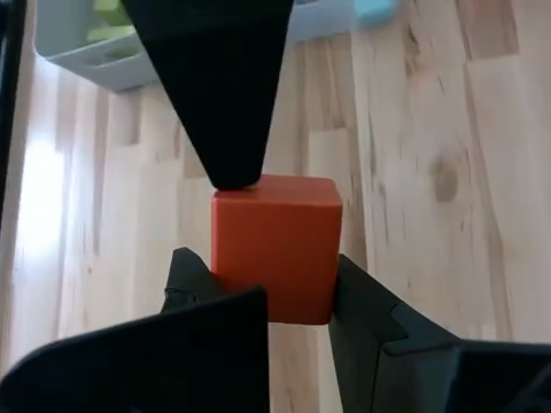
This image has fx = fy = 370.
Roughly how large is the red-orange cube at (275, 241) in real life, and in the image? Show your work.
Real size ~ 3.7 cm
Edge pixels: (272, 320), (278, 176)
Size in the image = sqrt((278 - 272)**2 + (320 - 176)**2) = 144 px
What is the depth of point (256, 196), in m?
0.086
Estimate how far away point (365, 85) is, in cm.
32.4
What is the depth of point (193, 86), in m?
0.072
